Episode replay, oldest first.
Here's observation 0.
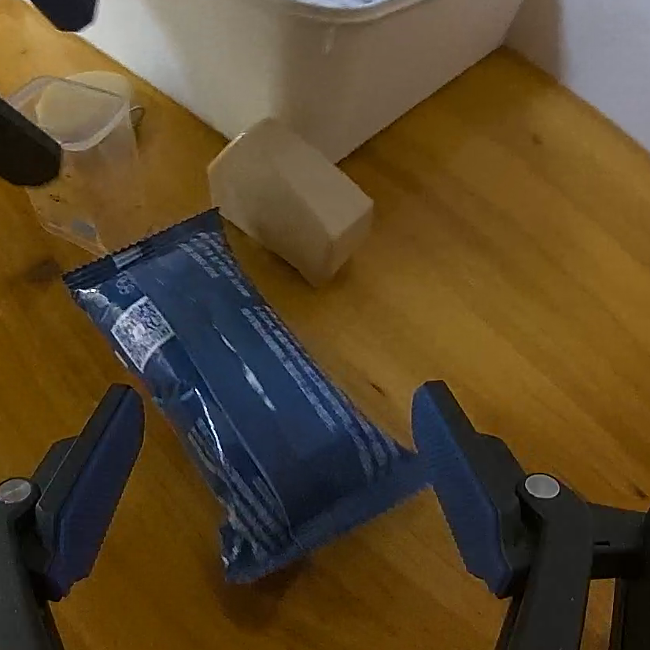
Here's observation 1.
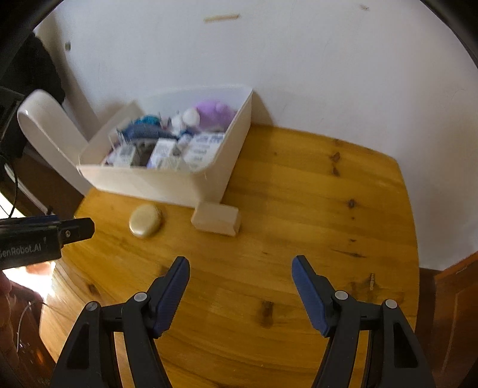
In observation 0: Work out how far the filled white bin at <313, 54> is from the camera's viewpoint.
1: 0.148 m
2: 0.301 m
1
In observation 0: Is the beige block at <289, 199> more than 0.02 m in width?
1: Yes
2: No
1
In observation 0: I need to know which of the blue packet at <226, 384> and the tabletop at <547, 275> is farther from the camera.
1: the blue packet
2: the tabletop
2
